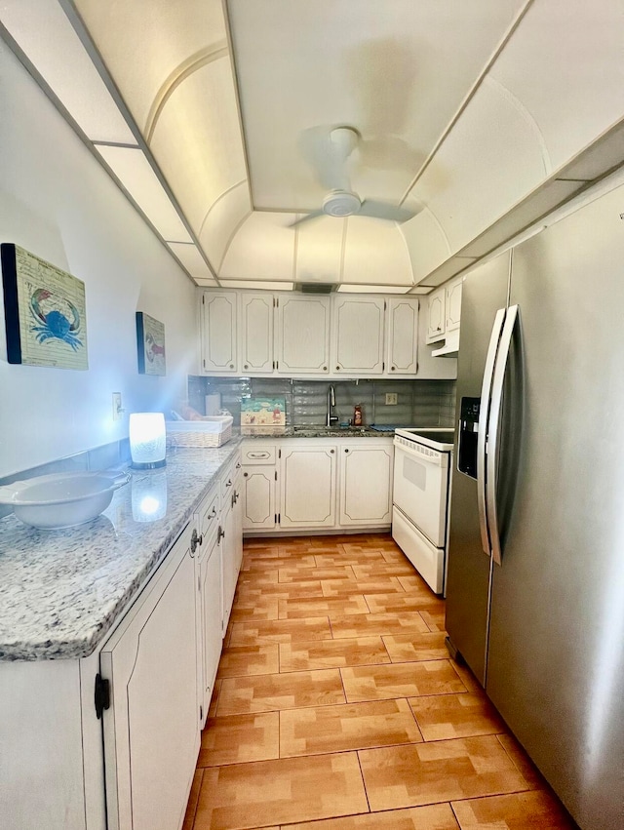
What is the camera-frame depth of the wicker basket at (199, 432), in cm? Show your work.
Edge pixels: (166, 432), (232, 432)
True span across the line of sight ≈ 36.4 cm
Span in pixels = 232 − 166 = 66 px
Focal length ≈ 340 px
Distance from the camera = focal length × true span / span in pixels = 340 × 36.4 / 66 = 187.5 cm
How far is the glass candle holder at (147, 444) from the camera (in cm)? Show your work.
Edge pixels: (146, 412), (148, 469)
True span across the line of sight ≈ 23.1 cm
Span in pixels = √((148 − 146)² + (469 − 412)²) = 57 px
Distance from the camera = focal length × true span / span in pixels = 340 × 23.1 / 57 = 137.8 cm
